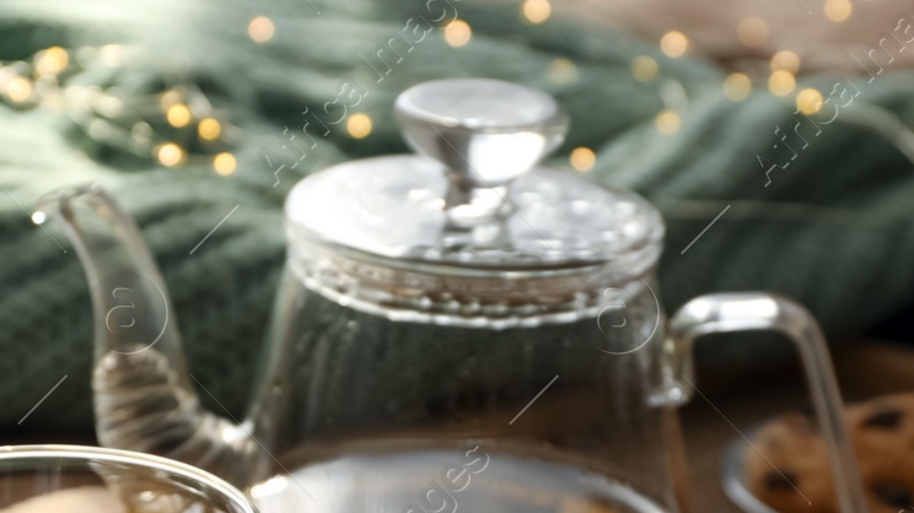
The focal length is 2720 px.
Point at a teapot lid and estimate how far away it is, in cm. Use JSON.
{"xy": [469, 211], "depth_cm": 61.5}
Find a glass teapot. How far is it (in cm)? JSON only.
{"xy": [471, 444], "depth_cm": 64.0}
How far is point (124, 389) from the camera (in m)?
0.638
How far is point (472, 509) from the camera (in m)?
0.639
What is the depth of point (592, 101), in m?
0.936
